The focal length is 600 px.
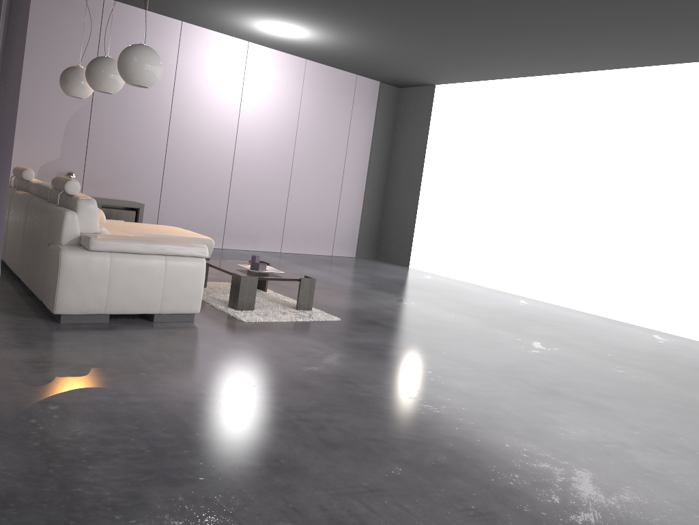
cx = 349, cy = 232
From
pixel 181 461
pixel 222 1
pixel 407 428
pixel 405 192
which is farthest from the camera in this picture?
pixel 405 192

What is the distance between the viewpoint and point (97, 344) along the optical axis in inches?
130

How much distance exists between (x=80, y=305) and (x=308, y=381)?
1.51 metres

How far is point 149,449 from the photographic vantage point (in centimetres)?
215

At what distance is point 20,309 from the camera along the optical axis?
3818mm

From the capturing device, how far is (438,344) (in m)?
4.49

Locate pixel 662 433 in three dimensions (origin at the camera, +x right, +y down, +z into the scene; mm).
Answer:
(1624, 1043, 3138)

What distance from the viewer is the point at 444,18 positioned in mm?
6399

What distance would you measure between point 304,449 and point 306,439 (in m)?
0.09

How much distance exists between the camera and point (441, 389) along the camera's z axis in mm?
3372

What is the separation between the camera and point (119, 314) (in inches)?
150

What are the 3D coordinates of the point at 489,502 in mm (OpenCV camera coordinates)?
(486, 939, 2104)

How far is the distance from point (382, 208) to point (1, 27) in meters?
8.86

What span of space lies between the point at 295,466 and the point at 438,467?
569 millimetres

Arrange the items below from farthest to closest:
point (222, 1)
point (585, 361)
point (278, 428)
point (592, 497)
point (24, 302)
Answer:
1. point (222, 1)
2. point (585, 361)
3. point (24, 302)
4. point (278, 428)
5. point (592, 497)

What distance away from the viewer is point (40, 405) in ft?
7.86

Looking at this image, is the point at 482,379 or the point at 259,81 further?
the point at 259,81

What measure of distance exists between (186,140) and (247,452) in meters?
6.65

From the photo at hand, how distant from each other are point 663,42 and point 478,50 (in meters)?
2.09

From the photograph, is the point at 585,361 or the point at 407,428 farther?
the point at 585,361

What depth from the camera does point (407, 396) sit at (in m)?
3.17

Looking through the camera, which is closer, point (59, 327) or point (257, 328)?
point (59, 327)

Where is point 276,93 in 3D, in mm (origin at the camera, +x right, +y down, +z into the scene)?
(-1086, -2067, 9031)
